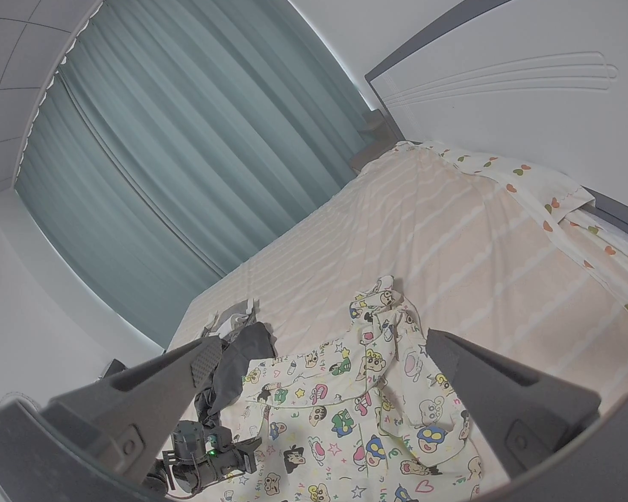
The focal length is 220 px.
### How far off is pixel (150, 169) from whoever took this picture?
The depth is 1.369 meters.

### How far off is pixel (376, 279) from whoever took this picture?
The depth is 0.554 meters.

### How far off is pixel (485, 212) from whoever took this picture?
The depth is 0.353 meters.

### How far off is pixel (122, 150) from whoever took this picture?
The depth is 1.266 meters.

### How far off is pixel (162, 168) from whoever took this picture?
The depth is 1.379 meters.

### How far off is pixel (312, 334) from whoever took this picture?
The depth is 0.586 meters.

